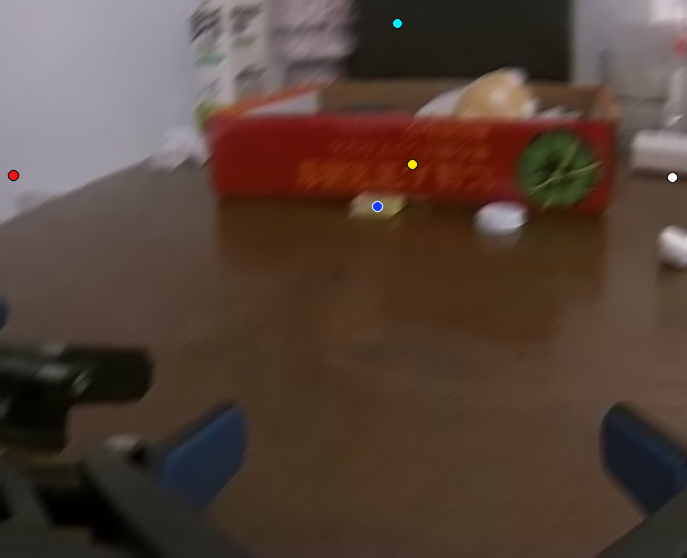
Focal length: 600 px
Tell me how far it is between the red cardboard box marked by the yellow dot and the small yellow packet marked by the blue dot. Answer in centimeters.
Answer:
roughly 4.1 cm
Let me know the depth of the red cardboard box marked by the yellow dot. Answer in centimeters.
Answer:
roughly 43.7 cm
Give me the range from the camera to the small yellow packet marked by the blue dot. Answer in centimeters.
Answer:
roughly 43.5 cm
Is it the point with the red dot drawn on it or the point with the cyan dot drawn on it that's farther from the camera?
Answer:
the point with the red dot drawn on it
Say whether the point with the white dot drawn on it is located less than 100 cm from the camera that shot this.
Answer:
yes
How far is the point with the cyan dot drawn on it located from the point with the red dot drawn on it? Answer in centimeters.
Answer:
roughly 107.9 cm
